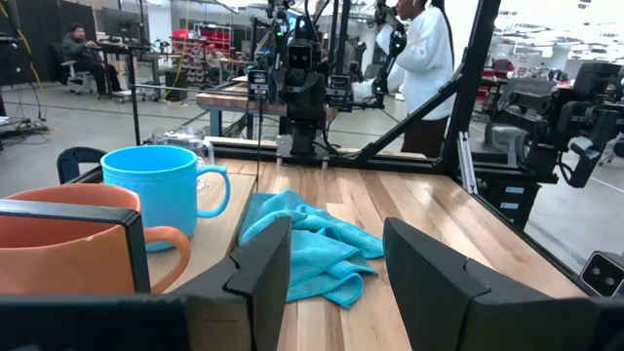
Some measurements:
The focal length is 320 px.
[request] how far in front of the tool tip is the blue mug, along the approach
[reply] 18.1 cm
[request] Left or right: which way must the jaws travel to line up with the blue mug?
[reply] left
